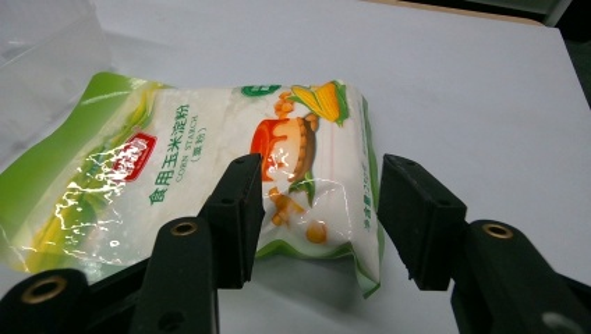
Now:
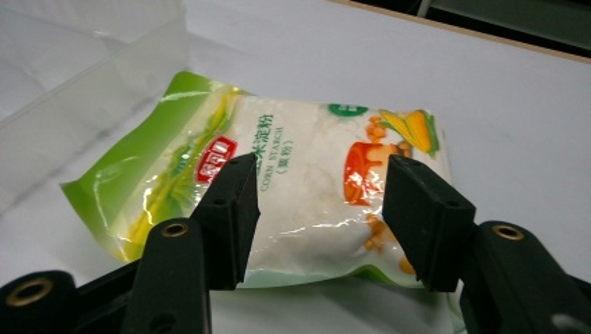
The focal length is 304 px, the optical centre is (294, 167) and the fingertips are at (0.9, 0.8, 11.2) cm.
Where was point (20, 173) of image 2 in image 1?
out of view
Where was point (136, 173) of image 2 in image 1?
[45, 180]
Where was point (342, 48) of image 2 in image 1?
[272, 31]
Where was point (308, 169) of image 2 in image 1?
[219, 153]
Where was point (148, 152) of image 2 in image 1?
[60, 157]
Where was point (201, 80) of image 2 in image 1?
[121, 79]
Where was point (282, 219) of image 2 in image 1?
[191, 206]
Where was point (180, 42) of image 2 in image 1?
[97, 42]
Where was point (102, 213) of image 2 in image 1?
[1, 225]
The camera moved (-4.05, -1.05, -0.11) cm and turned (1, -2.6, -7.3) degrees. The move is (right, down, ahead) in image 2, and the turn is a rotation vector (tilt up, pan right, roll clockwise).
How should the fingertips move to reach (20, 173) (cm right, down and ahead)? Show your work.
Match in image 1: out of view, so can't triangulate
Estimated depth ≈ 18.0 cm
Right of the camera ≈ -16.4 cm
Down from the camera ≈ 0.3 cm
From the fingertips = (right, down, depth) - fingertips = (-16.4, 0.3, 18.0) - (0.9, 0.8, 11.2) = (-17.3, -0.5, 6.8) cm
Is that point where the fingertips would close? no
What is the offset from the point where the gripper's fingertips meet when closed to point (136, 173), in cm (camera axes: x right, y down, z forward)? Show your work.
Match in image 1: (45, 180)
Lens distortion: small
Corrected for the turn = (45, 180) rotated by (-1, 2.6, 7.3) degrees = (67, 155)
Parallax in x = 67 - 136 = -69 px
Pixels from centre = 67 - 294 = -227 px
Depth = (focal length * move right - pixels from centre * move ahead) / parallax = (304 * (-4.05) - (-227) * (-0.11)) / (-69) = (-1231.2 - 24.97) / (-69) = -1256.17 / (-69) = 18.2 cm
Right of the camera = (x - centre x) * depth / focal length = (136 - 294) * 18.2 / 304 = -9.5 cm
Down from the camera = (y - centre y) * depth / focal length = (173 - 167) * 18.2 / 304 = 0.4 cm
From the fingertips = (right, down, depth) - fingertips = (-9.5, 0.4, 18.2) - (0.9, 0.8, 11.2) = (-10.4, -0.4, 7.0) cm
Is that point where the fingertips would close? no
